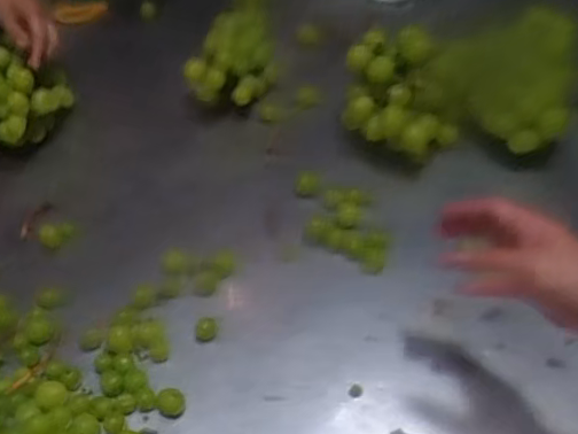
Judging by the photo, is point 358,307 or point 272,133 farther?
point 272,133

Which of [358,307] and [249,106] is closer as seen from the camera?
[358,307]

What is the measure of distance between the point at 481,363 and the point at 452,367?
26 mm

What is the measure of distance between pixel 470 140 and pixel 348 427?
335mm

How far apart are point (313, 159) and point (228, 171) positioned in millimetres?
98

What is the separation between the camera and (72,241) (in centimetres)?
76.4

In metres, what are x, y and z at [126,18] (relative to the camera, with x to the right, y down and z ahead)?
(-0.255, -0.309, 1.082)

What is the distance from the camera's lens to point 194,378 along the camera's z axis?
25.17 inches

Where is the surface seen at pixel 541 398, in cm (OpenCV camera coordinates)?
(21.1, 15.5, 61.5)

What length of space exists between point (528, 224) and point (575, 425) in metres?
0.184

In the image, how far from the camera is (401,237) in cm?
72.2

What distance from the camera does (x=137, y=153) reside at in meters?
0.825

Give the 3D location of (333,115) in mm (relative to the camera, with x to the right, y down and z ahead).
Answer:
(49, -120, 857)

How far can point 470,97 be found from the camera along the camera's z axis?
746 millimetres

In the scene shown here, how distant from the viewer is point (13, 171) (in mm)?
827

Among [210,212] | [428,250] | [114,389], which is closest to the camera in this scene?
[114,389]

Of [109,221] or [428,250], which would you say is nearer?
[428,250]

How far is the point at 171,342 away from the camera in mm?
669

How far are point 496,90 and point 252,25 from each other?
0.285 meters

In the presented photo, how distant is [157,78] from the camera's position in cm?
104.9

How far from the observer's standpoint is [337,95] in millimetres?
868

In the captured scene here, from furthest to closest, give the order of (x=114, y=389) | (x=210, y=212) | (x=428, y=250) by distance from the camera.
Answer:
(x=210, y=212) → (x=428, y=250) → (x=114, y=389)

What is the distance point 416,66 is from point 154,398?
0.430 metres
